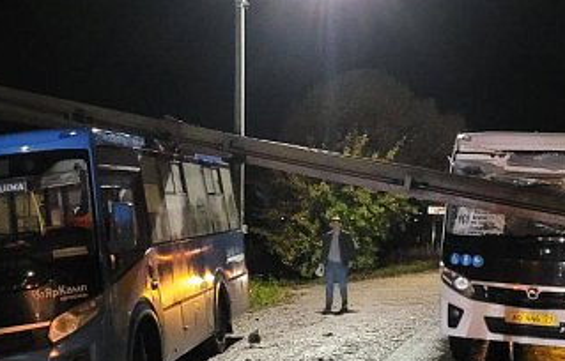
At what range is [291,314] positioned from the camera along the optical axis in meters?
16.5

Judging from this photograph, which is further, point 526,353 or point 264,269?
point 264,269

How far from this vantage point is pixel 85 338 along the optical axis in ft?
25.5

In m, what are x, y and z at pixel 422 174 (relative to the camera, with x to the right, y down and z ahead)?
(1.44, -0.06, 8.96)

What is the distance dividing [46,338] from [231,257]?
17.8 feet

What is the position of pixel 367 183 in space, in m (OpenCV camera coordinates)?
(0.89, 0.03, 9.18)

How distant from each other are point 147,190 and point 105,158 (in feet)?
3.61

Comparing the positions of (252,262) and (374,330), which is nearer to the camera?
(374,330)

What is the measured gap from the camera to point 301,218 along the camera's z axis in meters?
25.0

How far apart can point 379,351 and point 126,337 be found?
467 cm

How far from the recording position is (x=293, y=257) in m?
25.2

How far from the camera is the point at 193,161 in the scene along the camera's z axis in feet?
38.7

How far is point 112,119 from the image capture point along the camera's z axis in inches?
362

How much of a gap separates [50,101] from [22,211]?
121 centimetres

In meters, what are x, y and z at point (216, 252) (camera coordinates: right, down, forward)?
(-0.89, 0.98, 12.14)

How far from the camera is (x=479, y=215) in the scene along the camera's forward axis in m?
10.4

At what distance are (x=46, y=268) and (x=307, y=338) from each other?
6020 millimetres

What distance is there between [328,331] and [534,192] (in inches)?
234

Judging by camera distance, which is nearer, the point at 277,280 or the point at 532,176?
the point at 532,176

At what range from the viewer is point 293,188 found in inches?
999

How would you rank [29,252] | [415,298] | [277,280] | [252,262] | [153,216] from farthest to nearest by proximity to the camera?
[252,262]
[277,280]
[415,298]
[153,216]
[29,252]

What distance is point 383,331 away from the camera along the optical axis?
1385 cm

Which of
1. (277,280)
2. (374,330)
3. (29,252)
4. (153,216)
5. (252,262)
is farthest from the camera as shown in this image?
(252,262)
